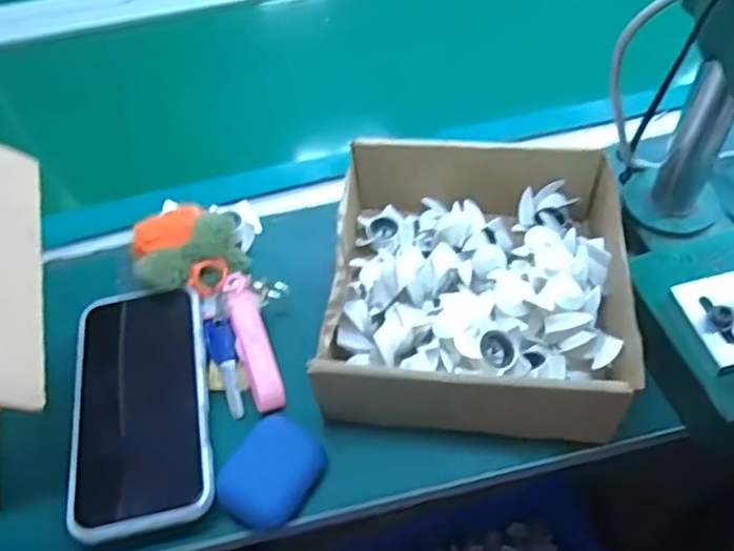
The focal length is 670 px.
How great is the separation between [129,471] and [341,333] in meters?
0.176

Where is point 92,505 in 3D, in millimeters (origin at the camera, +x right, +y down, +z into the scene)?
(-165, 138, 403)

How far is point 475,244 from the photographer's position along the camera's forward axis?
48.5 centimetres

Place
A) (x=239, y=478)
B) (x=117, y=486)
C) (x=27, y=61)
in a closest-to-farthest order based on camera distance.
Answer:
(x=239, y=478) < (x=117, y=486) < (x=27, y=61)

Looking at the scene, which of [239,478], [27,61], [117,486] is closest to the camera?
[239,478]

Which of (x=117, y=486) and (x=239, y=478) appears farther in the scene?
(x=117, y=486)

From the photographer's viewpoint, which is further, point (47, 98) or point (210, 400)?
point (47, 98)

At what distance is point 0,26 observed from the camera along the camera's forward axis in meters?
0.834

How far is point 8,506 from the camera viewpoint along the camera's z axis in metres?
0.416

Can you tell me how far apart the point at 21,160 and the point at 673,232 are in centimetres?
45.3

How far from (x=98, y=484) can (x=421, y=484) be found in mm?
204

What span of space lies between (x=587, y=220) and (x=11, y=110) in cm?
112.4

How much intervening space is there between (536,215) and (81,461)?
35.0cm

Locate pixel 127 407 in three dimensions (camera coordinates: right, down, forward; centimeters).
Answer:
(-17.3, 9.5, 48.5)

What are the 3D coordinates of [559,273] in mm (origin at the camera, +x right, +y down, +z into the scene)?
(124, -1, 430)

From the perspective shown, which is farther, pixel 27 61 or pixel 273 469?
pixel 27 61

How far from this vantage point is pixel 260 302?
480 mm

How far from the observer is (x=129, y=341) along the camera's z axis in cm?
50.0

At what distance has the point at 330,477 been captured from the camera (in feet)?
1.392

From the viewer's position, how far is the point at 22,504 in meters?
0.416

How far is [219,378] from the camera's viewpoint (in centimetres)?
45.9

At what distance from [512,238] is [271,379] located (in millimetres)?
203

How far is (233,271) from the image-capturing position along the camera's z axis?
1.606ft
